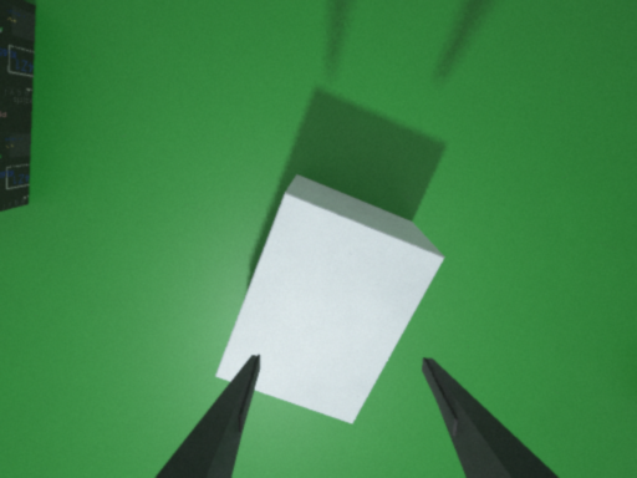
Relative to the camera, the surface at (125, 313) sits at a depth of 32 centimetres.
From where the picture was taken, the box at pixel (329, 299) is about 22 centimetres away.
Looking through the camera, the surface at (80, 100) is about 27 centimetres away.
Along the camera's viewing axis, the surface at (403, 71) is 26 centimetres out.
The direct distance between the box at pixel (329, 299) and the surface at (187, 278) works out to 15 centimetres.
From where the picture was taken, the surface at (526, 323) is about 32 centimetres away.
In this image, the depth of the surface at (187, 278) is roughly 31 centimetres.
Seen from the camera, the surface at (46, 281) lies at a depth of 32 centimetres.
